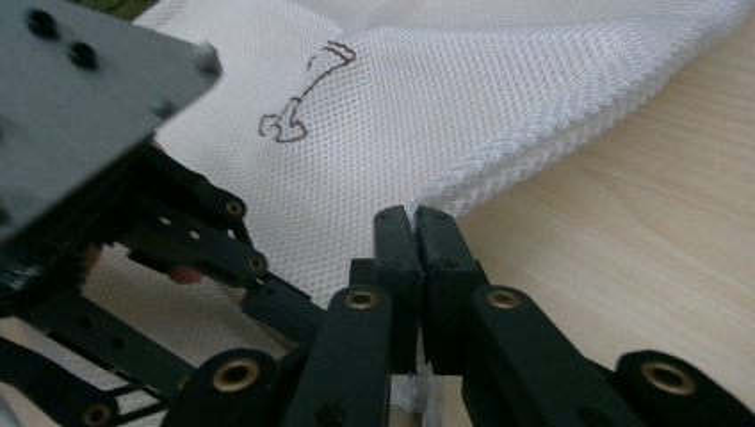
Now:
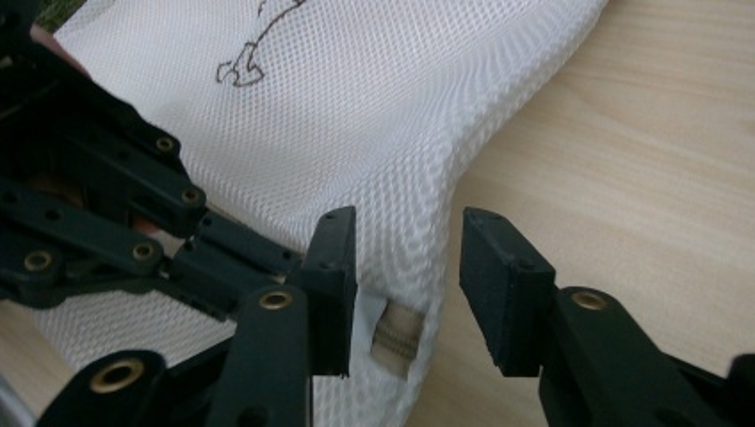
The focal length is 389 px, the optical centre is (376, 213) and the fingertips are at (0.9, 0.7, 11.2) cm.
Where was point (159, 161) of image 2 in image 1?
[225, 231]
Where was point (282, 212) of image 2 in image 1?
[316, 290]
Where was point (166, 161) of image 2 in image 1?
[231, 230]
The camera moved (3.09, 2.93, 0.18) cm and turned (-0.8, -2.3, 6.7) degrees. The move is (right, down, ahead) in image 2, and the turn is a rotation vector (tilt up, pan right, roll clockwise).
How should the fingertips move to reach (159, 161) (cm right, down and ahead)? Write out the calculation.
Match in image 1: (225, 231)
Lens distortion: small
With the camera's turn undone = (225, 231) rotated by (0.8, 2.3, -6.7) degrees = (246, 242)
Parallax in x = 246 - 159 = 87 px
Pixels from centre = 246 - 376 = -130 px
Depth = (focal length * move right - pixels from centre * move ahead) / parallax = (389 * 3.09 - (-130) * 0.18) / 87 = (1202.01 - (-23.4)) / 87 = 1225.41 / 87 = 14.1 cm
Right of the camera = (x - centre x) * depth / focal length = (159 - 376) * 14.1 / 389 = -7.9 cm
Down from the camera = (y - centre y) * depth / focal length = (161 - 213) * 14.1 / 389 = -1.9 cm
Offset = (right, down, depth) - fingertips = (-7.9, -1.9, 14.1) - (0.9, 0.7, 11.2) = (-8.8, -2.6, 2.9) cm
Between the fingers? no
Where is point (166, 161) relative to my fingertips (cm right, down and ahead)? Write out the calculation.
Match in image 1: (231, 230)
Lens distortion: small
With the camera's turn undone = (231, 230) rotated by (0.8, 2.3, -6.7) degrees = (251, 240)
Parallax in x = 251 - 166 = 85 px
Pixels from centre = 251 - 376 = -125 px
Depth = (focal length * move right - pixels from centre * move ahead) / parallax = (389 * 3.09 - (-125) * 0.18) / 85 = (1202.01 - (-22.5)) / 85 = 1224.51 / 85 = 14.4 cm
Right of the camera = (x - centre x) * depth / focal length = (166 - 376) * 14.4 / 389 = -7.8 cm
Down from the camera = (y - centre y) * depth / focal length = (161 - 213) * 14.4 / 389 = -1.9 cm
Offset = (right, down, depth) - fingertips = (-7.8, -1.9, 14.4) - (0.9, 0.7, 11.2) = (-8.7, -2.6, 3.2) cm
Between the fingers? no
